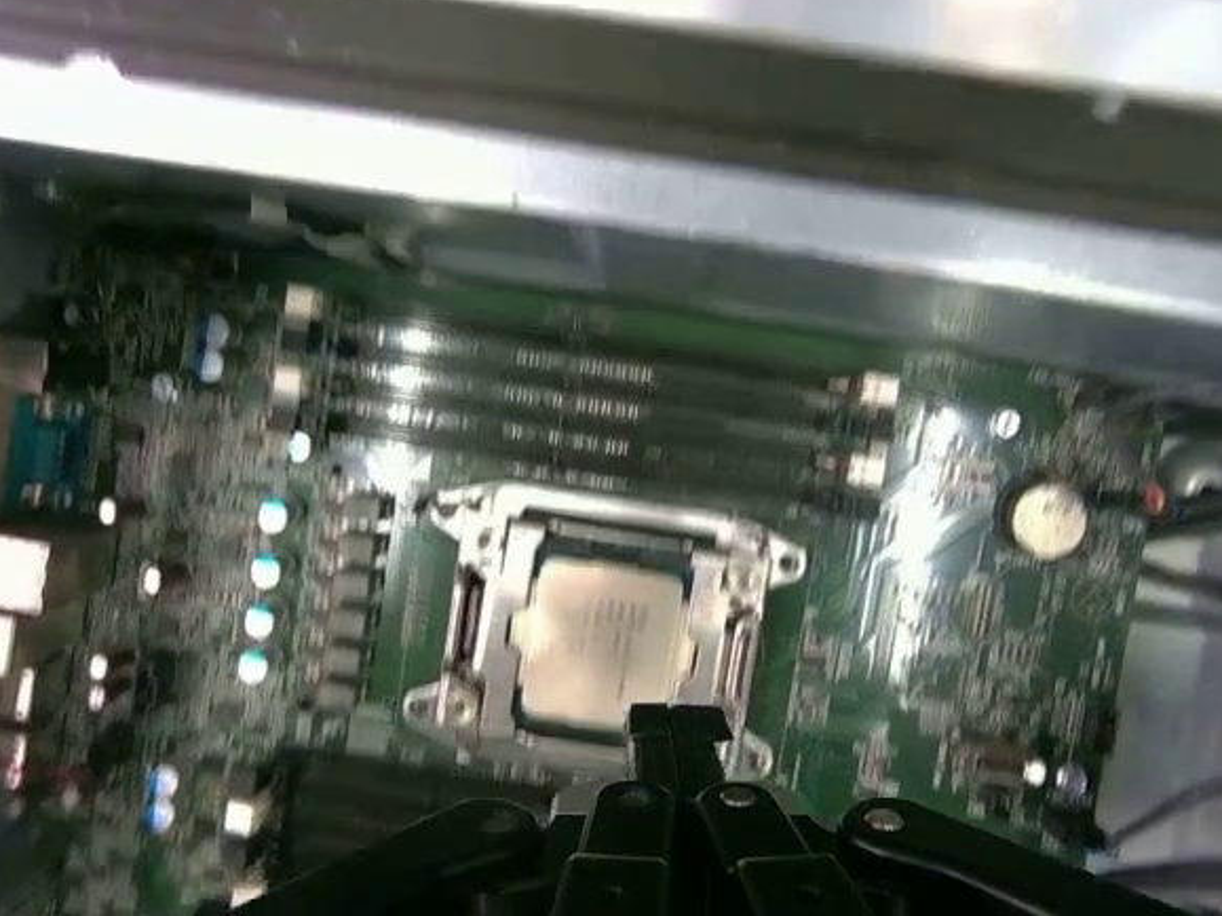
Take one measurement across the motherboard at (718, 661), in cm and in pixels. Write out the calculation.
Real size ≈ 28.3 cm
Edge pixels: (90, 567), (1112, 720)
Size in the image = √((1112 − 90)² + (720 − 567)²) = 1033 px
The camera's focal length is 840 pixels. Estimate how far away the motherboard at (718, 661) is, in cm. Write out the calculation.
Distance from the camera = focal length × real size ÷ size in the image = 840 × 28.3 ÷ 1033 = 23.0 cm
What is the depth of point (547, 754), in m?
0.23
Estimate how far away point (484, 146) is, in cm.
7.8
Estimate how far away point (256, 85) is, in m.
0.08
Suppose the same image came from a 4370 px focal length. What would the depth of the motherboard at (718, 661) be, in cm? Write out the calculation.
Distance from the camera = focal length × real size ÷ size in the image = 4370 × 28.3 ÷ 1033 = 119.7 cm
